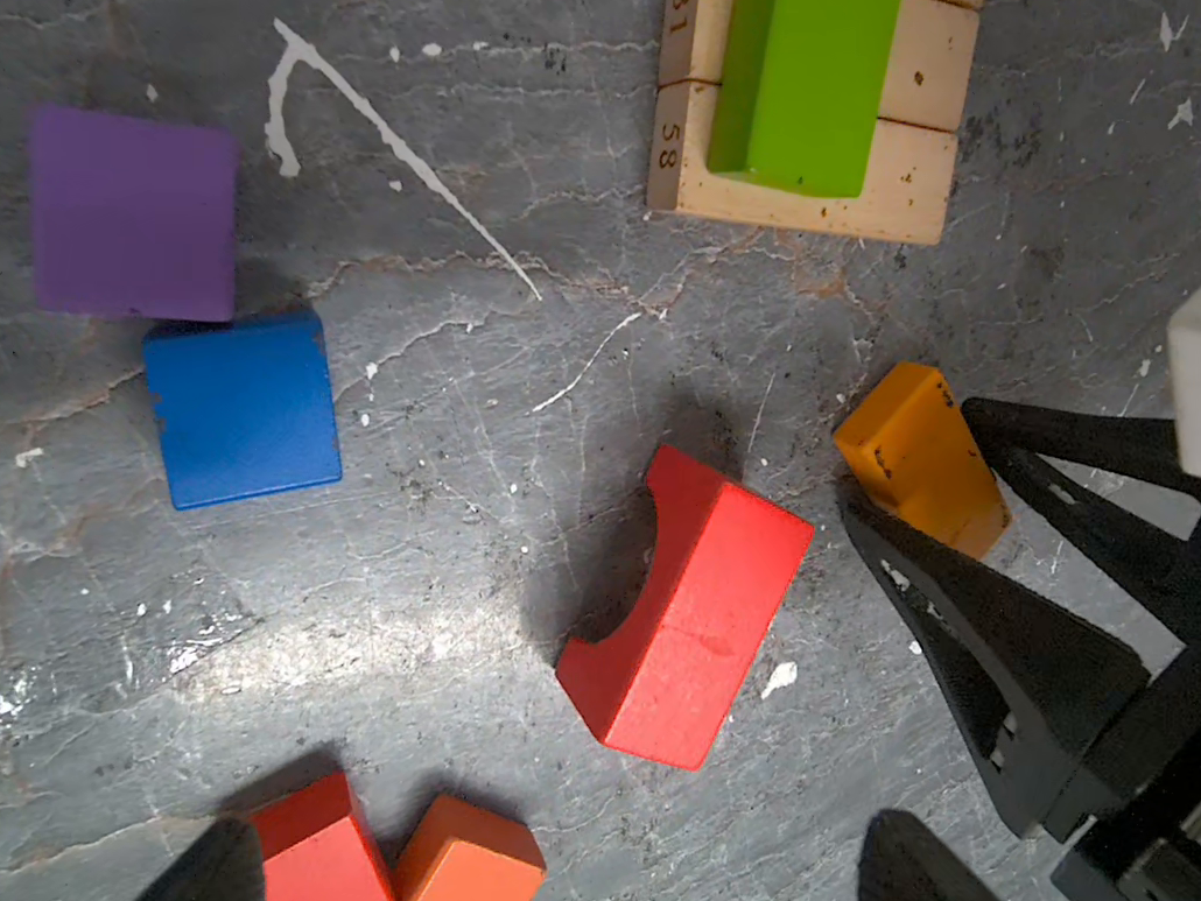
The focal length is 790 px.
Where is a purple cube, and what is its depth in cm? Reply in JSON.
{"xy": [132, 215], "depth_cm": 12.7}
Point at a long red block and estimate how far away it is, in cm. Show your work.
Position in the image: (695, 607)
Endpoints: (615, 750), (739, 486)
Size in pixels = sqrt((739 - 615)^2 + (750 - 486)^2) = 292 px
True size ≈ 6.1 cm
Distance = focal length * true size / size in pixels = 790 * 6.1 / 292 = 16.5 cm
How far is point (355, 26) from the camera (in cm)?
14.7
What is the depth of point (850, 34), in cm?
15.2
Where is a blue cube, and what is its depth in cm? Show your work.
Position in the image: (246, 413)
Endpoints: (230, 323), (255, 496)
Size in pixels = sqrt((255 - 230)^2 + (496 - 323)^2) = 175 px
True size ≈ 3.0 cm
Distance = focal length * true size / size in pixels = 790 * 3.0 / 175 = 13.5 cm
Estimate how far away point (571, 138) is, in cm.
16.7
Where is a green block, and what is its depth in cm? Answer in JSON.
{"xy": [814, 1], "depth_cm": 14.8}
